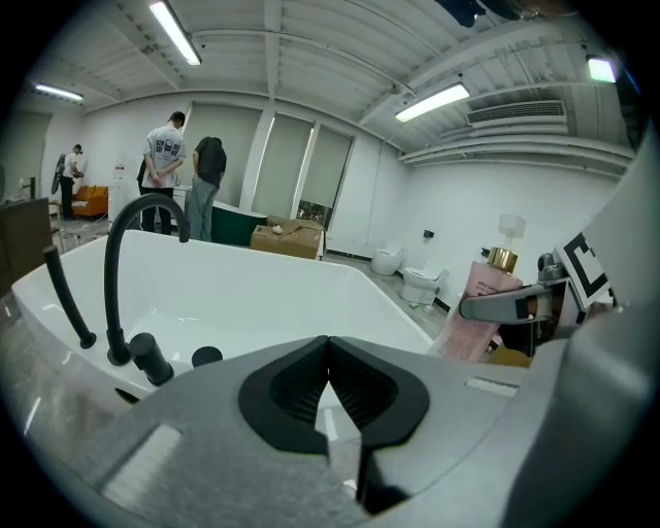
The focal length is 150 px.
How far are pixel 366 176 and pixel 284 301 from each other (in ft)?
10.889

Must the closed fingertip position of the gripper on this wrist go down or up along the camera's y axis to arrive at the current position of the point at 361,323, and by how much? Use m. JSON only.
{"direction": "down", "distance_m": 0.270}

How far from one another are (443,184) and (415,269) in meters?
1.882

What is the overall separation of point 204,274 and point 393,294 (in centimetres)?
234.2

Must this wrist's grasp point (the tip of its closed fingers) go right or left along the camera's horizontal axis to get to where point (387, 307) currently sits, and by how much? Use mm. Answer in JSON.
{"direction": "right", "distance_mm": 244}

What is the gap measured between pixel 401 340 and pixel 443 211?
2.960m

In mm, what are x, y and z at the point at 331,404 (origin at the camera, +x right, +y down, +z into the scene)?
(6, 580, 489)

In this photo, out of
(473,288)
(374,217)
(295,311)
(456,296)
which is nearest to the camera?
(473,288)

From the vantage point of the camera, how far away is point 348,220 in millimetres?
3432

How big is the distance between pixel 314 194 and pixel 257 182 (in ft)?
3.901

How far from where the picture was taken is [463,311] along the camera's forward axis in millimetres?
139

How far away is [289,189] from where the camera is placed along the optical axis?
296.1 cm

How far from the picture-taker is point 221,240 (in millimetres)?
2277

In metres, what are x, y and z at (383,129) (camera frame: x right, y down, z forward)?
(1.117, -2.760, 2.608)

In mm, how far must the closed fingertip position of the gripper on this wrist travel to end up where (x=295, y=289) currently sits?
782

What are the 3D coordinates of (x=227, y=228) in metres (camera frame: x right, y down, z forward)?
(-1.650, -0.512, 2.213)

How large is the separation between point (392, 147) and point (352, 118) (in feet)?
4.030

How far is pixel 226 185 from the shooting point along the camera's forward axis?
255.4 centimetres

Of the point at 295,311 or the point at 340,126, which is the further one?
the point at 340,126

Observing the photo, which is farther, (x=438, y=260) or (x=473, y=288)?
(x=438, y=260)

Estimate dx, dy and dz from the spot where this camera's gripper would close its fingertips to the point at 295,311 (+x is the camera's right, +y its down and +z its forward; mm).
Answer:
(-210, 250, 761)

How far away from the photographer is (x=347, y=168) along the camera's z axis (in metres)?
3.038

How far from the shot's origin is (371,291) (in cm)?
76.7

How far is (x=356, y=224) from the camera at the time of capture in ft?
11.504

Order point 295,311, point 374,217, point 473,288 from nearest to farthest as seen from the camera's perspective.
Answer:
point 473,288 → point 295,311 → point 374,217

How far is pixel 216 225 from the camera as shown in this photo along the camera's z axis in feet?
6.957

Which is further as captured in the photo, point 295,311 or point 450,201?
point 450,201
